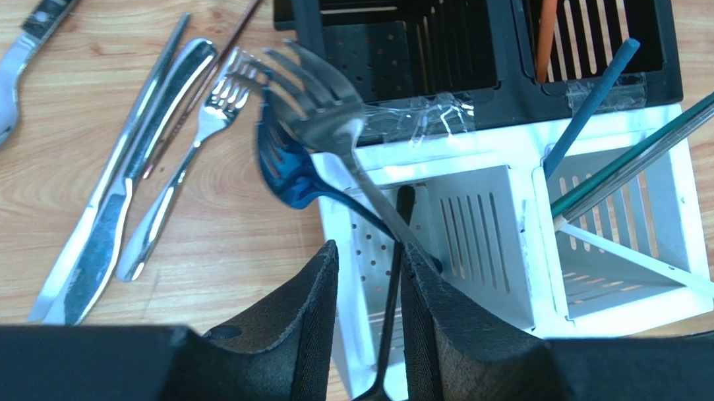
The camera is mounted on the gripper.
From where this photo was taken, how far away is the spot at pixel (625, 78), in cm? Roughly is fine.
Approximately 20 centimeters.

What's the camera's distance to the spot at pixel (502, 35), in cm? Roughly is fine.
It's about 19 centimeters away.

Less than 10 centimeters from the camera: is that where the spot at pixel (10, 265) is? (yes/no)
no

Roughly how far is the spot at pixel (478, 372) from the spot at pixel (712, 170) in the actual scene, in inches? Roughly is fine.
The distance is about 18 inches.

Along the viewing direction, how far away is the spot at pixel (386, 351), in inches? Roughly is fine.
Roughly 7 inches from the viewpoint.

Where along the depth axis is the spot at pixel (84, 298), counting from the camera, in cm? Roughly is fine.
It's roughly 26 centimeters from the lens.

